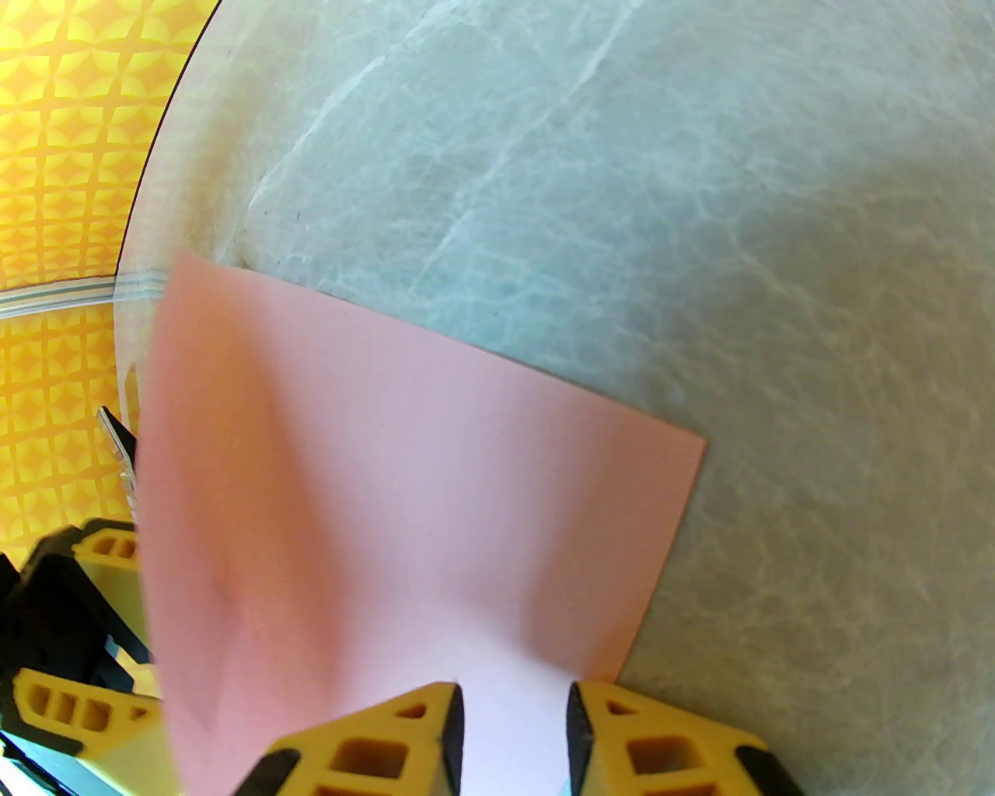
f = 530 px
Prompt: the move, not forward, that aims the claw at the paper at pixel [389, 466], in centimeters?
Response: 2.8 cm left / 2.5 cm up.

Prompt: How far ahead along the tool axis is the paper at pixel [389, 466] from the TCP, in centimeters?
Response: ~3.9 cm.

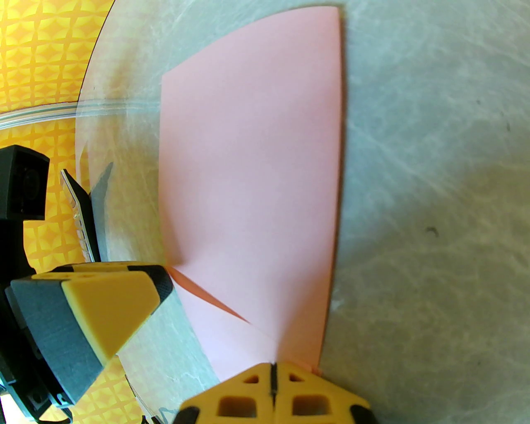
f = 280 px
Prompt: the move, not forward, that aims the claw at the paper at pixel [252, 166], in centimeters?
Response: 0.8 cm left / 6.4 cm up.

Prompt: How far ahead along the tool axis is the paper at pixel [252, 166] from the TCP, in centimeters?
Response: ~2.4 cm.

